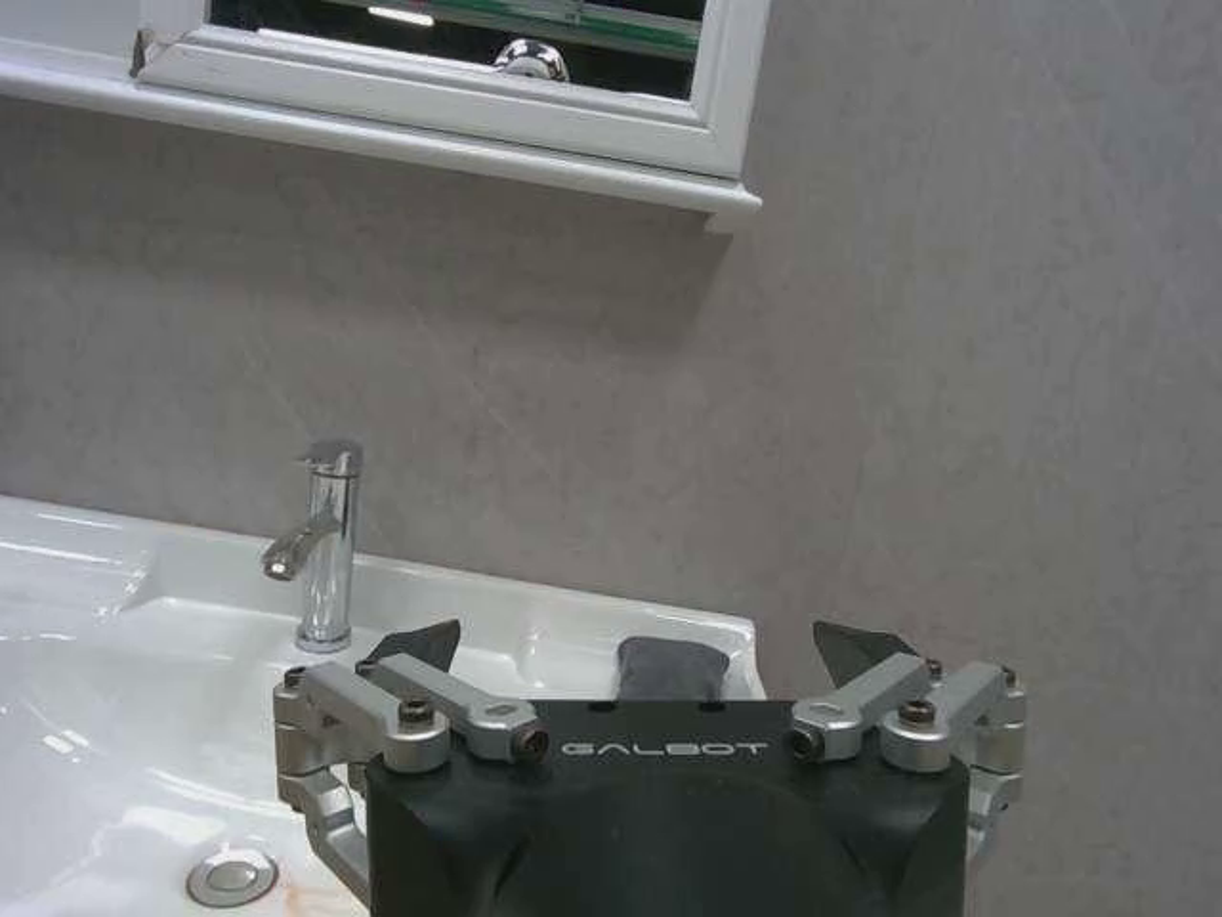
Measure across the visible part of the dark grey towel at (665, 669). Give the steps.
Physical size ≈ 8.9 cm
Edges: (620, 668), (723, 672)
Apparent size = √((723 − 620)² + (672 − 668)²) = 103 px
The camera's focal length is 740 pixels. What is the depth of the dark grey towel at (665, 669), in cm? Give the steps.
Distance from the camera = focal length × physical size ÷ apparent size = 740 × 8.9 ÷ 103 = 63.9 cm
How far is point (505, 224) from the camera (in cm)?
67.3
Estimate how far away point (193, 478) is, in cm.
71.8
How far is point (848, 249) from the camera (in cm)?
67.3
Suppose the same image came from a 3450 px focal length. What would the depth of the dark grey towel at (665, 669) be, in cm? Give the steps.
Distance from the camera = focal length × physical size ÷ apparent size = 3450 × 8.9 ÷ 103 = 298.1 cm
